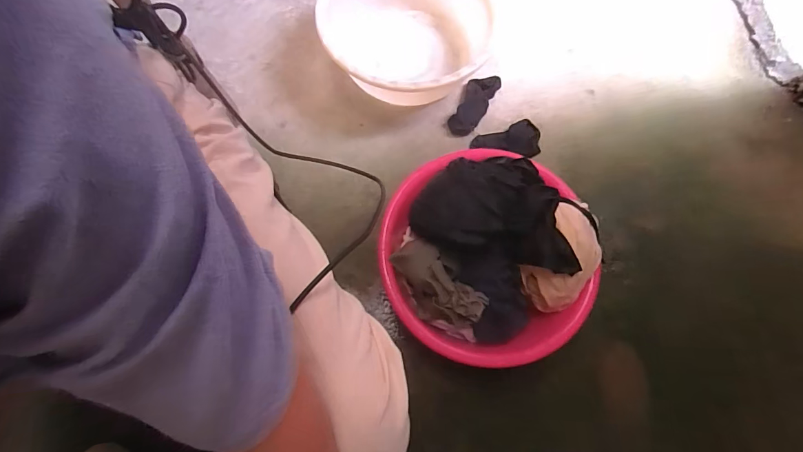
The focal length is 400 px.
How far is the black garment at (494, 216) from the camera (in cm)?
58.6
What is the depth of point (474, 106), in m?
0.831
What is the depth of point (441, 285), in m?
0.577
